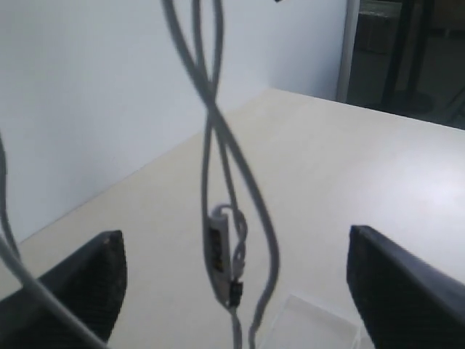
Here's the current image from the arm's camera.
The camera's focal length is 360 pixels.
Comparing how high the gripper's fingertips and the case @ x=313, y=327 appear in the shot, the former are higher.
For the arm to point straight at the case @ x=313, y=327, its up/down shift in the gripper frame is 27 centimeters down.
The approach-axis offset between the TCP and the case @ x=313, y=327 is 23 centimeters.
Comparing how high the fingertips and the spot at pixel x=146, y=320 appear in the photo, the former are higher.
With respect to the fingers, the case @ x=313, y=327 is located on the right.
